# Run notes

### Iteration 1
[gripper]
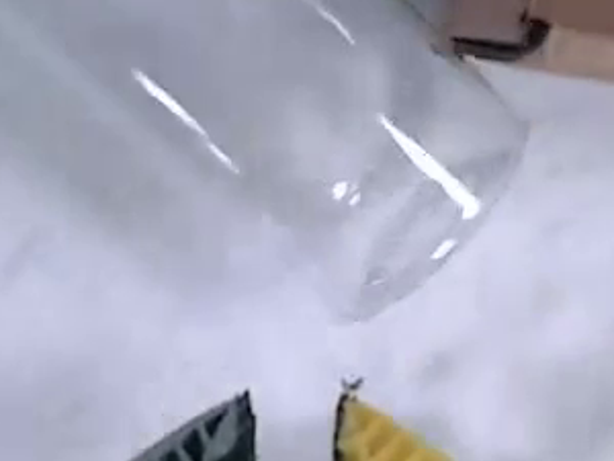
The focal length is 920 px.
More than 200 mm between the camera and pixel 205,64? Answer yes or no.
No

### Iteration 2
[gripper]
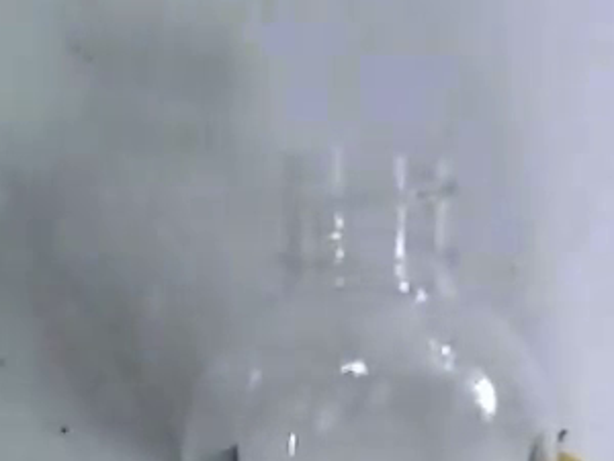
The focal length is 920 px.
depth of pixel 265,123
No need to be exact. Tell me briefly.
It's 121 mm away.
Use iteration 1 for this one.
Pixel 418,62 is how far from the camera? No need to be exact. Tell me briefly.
Estimated at 156 mm.
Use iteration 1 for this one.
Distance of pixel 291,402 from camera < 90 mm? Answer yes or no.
No
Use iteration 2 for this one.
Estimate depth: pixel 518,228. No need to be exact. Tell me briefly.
Depth: 130 mm.
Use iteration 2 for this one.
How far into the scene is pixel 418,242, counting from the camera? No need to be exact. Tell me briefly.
130 mm from the camera.
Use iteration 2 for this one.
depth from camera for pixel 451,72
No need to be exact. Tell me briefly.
I'd estimate 125 mm.
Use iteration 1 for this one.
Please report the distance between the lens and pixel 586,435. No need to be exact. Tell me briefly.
Estimated at 171 mm.
